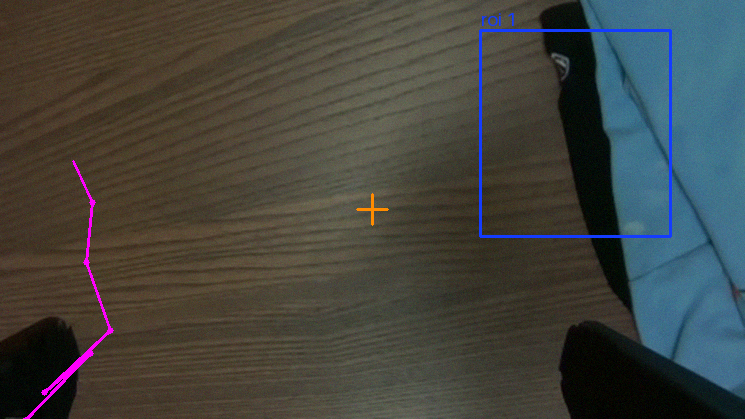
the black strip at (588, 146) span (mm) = 175
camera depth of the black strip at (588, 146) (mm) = 302
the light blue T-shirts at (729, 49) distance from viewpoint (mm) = 270
